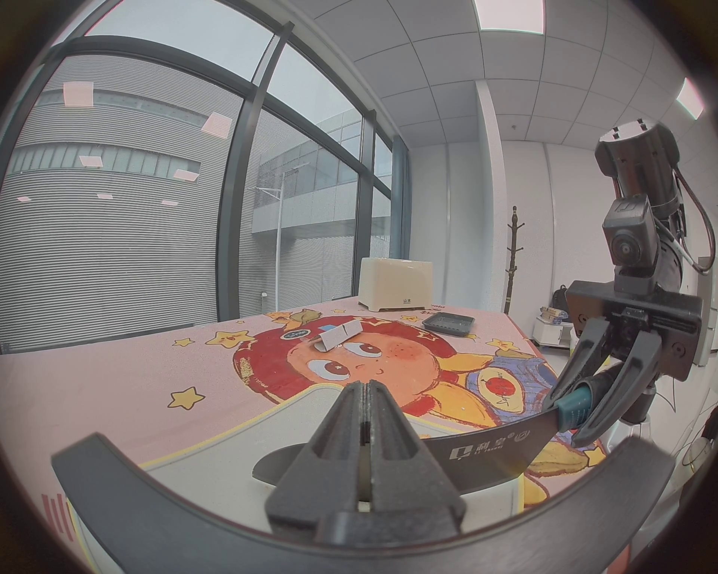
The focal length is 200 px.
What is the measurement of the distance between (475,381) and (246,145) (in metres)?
1.33

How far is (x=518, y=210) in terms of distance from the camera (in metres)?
1.97

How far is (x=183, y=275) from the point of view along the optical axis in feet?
2.63

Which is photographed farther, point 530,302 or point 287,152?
point 530,302

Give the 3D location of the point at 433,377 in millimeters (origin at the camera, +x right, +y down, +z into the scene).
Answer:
(94, 115, 217)

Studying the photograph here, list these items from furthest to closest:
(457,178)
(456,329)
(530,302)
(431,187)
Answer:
1. (431,187)
2. (457,178)
3. (530,302)
4. (456,329)

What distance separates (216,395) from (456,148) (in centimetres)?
347.7

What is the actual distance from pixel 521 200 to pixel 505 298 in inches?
51.84

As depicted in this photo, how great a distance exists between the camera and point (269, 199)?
1143 mm

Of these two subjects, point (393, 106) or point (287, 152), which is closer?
point (287, 152)

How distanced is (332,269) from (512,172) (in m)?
2.69

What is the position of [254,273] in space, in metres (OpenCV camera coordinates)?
(-0.638, -0.070, 1.121)

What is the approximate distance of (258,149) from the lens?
39.51 inches

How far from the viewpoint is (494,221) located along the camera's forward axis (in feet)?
4.37

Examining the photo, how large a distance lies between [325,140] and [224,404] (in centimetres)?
191.4

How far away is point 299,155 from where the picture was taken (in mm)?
1301

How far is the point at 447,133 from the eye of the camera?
2.19 m

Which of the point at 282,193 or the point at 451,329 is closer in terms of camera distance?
the point at 451,329

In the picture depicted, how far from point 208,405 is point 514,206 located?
290.3 centimetres

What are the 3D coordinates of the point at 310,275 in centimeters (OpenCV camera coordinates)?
(-38.3, -7.3, 155.9)

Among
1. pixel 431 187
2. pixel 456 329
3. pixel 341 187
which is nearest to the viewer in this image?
pixel 456 329

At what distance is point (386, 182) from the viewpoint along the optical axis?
2.60m

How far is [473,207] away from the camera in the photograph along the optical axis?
2.34 meters
